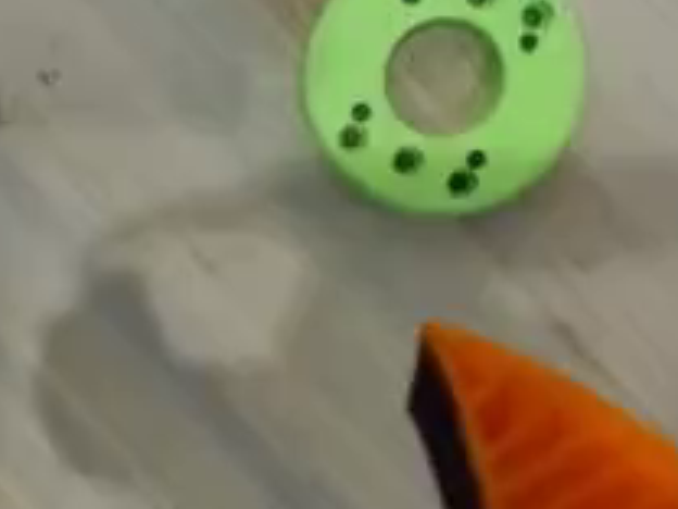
Pixel (438,278) is at a depth of 42 centimetres.
Measured from the camera, pixel (474,34) is 41 centimetres away.
In camera coordinates, pixel (389,295) has a depth of 42 centimetres.
Pixel (585,269) is at a depth of 43 centimetres.
